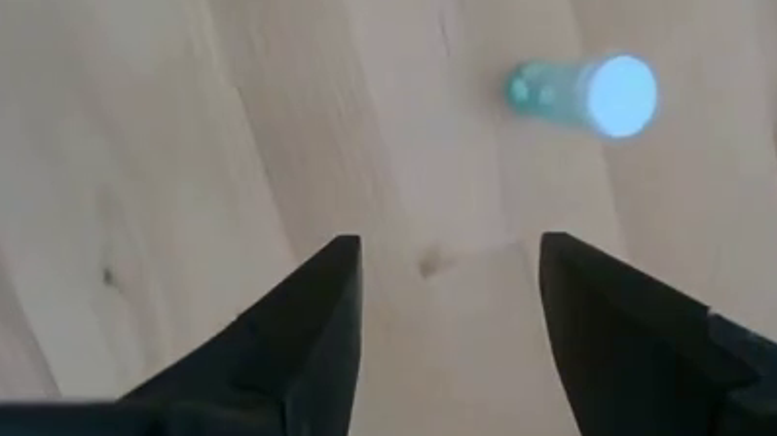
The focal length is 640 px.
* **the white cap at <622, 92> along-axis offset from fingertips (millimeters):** 102
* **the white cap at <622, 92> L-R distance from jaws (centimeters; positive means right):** +6
